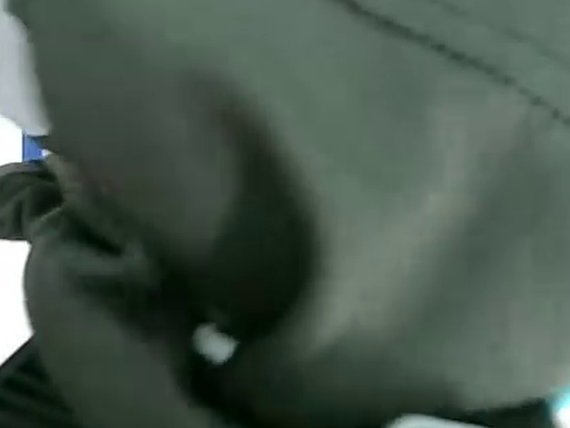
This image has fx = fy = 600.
Operator: What's the distance from my viewpoint to the spot at column 455, row 388 (inches)? Round it. Tell me briefly.
Robot: In this image, the depth of the spot at column 455, row 388 is roughly 4 inches.
Operator: Find out if the spot at column 429, row 376 is farther than 2 inches from the camera
Write 1 for yes and 0 for no.
Robot: 1
Operator: Depth reading at the spot at column 417, row 97 (inches)? Round it. Tell me briefly.
Robot: The spot at column 417, row 97 has a depth from the camera of 3 inches.
